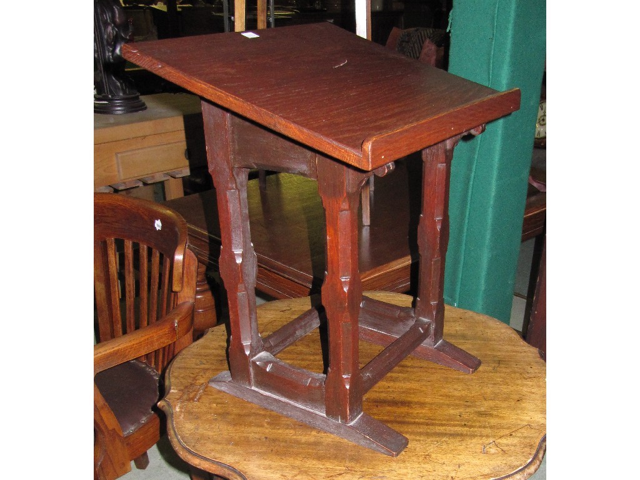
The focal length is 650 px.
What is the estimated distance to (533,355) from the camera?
1.44 meters

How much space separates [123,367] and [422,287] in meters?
0.88

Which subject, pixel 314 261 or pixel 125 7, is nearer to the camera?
pixel 314 261

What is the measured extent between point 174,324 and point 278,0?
5.27m

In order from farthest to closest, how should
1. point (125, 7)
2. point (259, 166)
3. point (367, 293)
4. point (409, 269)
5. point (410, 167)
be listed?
point (125, 7) → point (410, 167) → point (409, 269) → point (367, 293) → point (259, 166)

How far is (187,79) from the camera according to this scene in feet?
3.24

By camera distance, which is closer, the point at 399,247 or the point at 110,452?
the point at 110,452

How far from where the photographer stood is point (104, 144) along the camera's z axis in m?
2.93

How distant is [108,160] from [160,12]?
9.91 ft

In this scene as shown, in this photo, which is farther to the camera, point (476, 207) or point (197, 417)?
point (476, 207)

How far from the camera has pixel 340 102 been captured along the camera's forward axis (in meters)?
1.00

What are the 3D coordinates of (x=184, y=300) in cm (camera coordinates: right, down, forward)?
(-33, 14, 155)

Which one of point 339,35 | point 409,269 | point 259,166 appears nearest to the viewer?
point 259,166

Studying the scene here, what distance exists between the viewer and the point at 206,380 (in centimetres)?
139

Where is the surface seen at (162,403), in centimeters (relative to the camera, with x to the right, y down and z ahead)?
(-32, 33, 131)

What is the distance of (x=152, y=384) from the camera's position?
66.5 inches

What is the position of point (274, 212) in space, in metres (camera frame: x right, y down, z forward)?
(-0.17, -0.10, 2.49)

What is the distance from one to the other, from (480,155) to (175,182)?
196 centimetres

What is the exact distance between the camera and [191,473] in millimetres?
1609

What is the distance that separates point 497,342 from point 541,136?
167 centimetres

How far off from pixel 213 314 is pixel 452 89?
1.82m

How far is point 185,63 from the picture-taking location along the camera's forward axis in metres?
1.02

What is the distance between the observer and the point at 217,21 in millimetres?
5602
